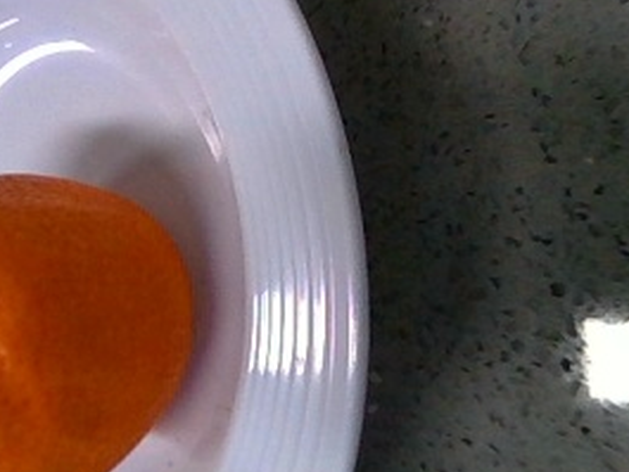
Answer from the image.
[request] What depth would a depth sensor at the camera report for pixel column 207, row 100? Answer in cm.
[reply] 18.1
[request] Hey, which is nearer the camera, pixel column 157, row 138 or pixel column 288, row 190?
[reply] pixel column 288, row 190
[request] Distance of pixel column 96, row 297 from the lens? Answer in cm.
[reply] 18.3
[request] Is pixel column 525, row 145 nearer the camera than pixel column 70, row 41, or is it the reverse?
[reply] pixel column 525, row 145
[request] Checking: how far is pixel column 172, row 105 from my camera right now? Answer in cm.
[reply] 21.6
